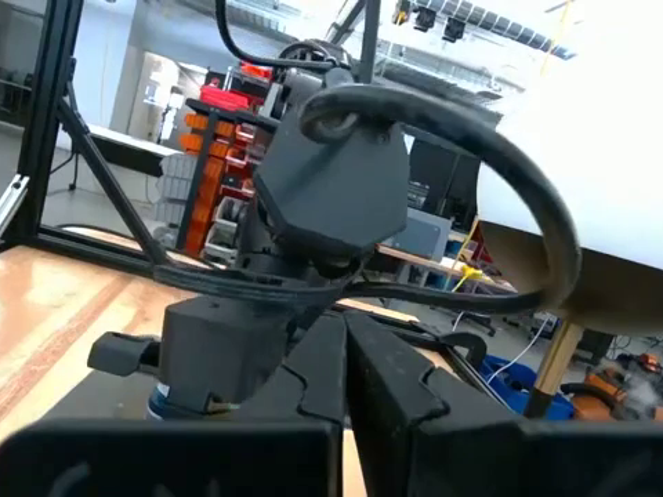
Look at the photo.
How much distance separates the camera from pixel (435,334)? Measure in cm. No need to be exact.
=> From where the picture was taken, pixel (435,334) is about 82 cm away.
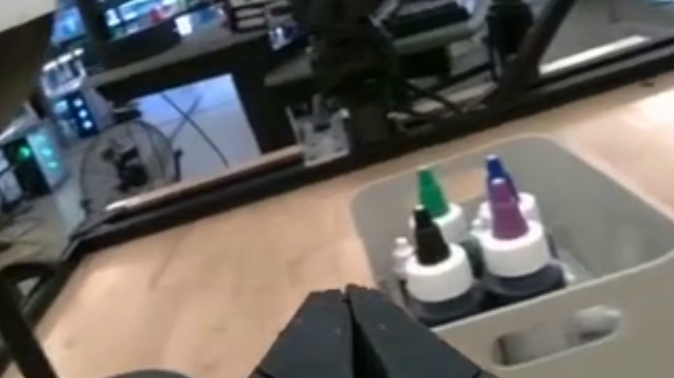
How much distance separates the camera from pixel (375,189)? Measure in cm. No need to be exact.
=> From where the picture was taken, pixel (375,189) is about 46 cm away.
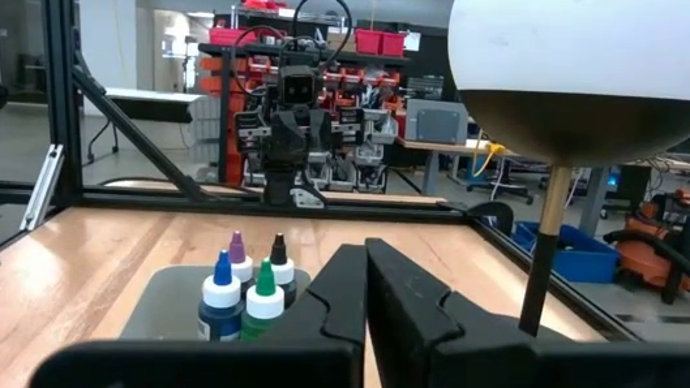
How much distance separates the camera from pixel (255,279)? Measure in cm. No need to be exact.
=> From where the picture was taken, pixel (255,279) is about 35 cm away.
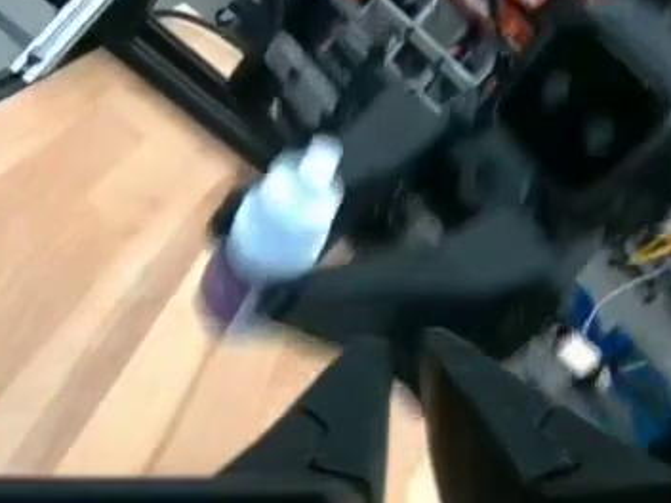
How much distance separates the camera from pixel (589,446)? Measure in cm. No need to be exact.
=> From where the picture was taken, pixel (589,446) is about 6 cm away.
